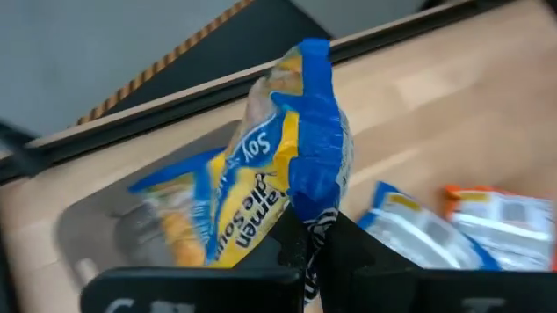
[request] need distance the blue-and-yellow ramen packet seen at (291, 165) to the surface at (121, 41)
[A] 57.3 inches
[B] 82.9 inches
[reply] [A]
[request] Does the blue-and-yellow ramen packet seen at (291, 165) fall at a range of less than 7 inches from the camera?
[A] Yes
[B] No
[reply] [A]
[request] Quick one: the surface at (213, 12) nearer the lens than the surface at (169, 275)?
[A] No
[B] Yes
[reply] [A]
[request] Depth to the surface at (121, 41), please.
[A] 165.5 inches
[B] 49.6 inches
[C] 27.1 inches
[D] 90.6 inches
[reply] [B]
